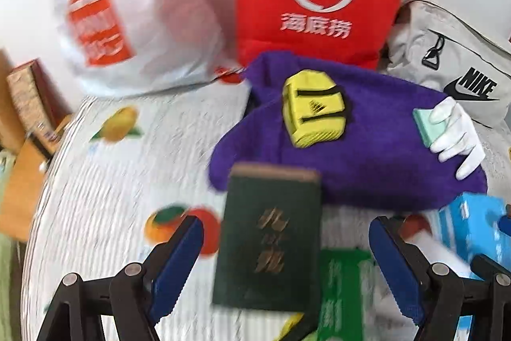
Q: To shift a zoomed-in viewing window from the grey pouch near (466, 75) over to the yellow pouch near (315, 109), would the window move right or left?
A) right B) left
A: B) left
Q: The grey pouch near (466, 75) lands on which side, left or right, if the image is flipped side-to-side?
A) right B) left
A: B) left
